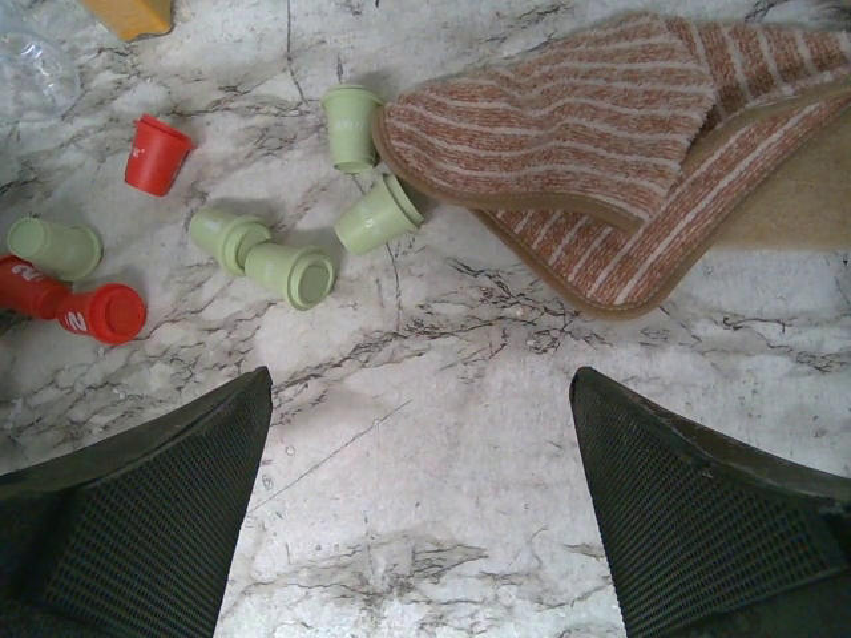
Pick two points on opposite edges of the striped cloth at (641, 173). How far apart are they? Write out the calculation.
Real span ≈ 13.8 cm
Edges: (593, 30), (678, 281)
Span in the image = √((678 - 593)² + (281 - 30)²) = 265 px
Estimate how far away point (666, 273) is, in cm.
25.7
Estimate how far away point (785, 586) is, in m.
0.061
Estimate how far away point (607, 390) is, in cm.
12.1
